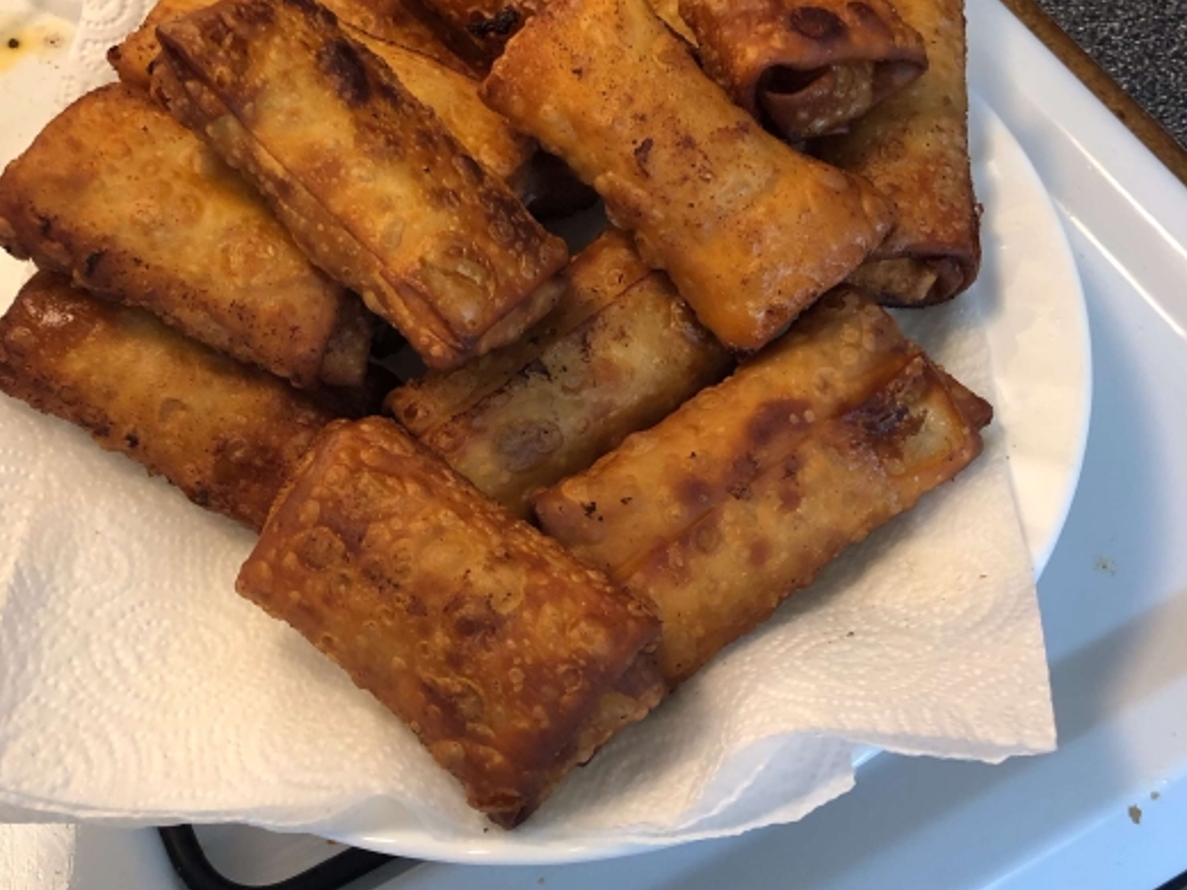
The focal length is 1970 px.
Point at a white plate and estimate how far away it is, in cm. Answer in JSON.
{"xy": [1019, 400], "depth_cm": 47.8}
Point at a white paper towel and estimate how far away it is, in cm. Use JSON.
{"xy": [245, 701], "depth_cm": 44.2}
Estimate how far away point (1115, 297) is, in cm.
54.7
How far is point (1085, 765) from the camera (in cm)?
46.7
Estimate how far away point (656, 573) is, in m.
0.45
